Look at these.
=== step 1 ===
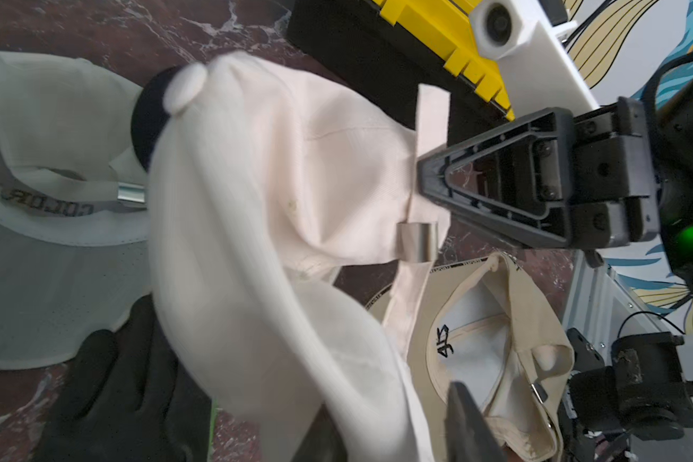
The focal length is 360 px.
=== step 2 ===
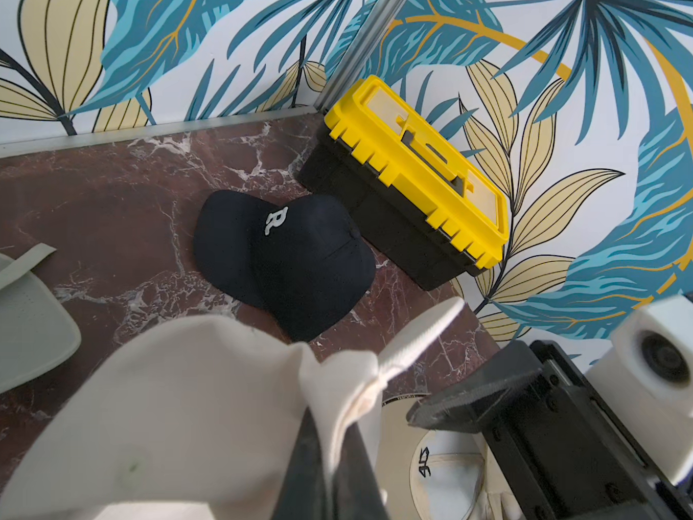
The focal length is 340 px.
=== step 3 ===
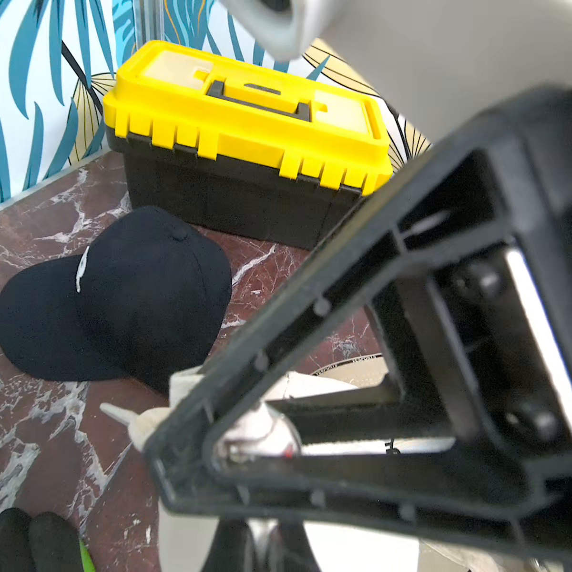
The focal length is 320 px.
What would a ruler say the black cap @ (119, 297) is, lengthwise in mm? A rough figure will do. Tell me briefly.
Around 248 mm long.
